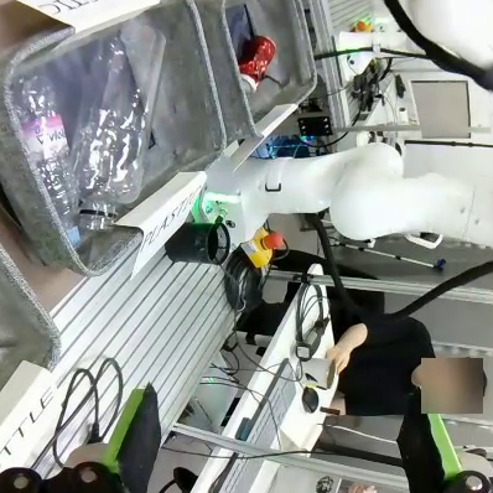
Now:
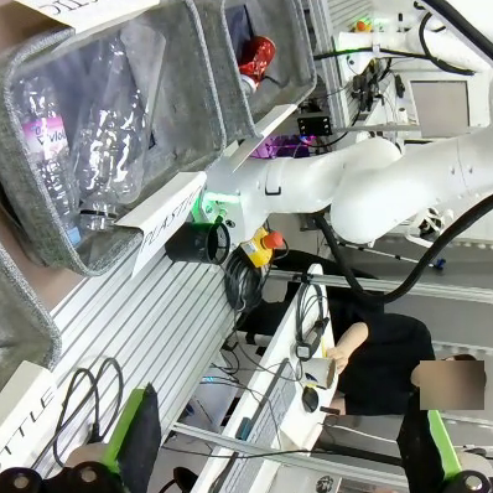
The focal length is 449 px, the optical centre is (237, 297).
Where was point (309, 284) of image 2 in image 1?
[309, 284]
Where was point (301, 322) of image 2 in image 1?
[301, 323]
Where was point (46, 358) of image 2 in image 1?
[45, 358]
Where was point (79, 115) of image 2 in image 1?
[79, 115]
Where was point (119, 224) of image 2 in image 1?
[119, 224]
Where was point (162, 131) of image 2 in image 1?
[162, 131]
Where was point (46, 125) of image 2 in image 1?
[45, 124]
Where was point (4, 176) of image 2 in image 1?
[3, 175]
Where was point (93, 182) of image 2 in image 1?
[93, 182]
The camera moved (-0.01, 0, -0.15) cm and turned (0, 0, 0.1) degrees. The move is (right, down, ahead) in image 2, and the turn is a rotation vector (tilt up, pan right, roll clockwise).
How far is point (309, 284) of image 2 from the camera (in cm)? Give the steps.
Same point in image 1: (309, 284)
Lens distortion: small
Corrected for the turn = (309, 284) rotated by (0, 0, -0.1) degrees = (309, 284)
Disparity in x = 309 - 309 = 0 px, too small to triangulate
Depth ~ 146.8 cm
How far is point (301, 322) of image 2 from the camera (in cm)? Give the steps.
Same point in image 1: (301, 323)
Lens distortion: small
Corrected for the turn = (301, 323) rotated by (0, 0, -0.1) degrees = (301, 323)
Disparity in y = 323 - 322 = 1 px, too small to triangulate
Depth ~ 143.2 cm
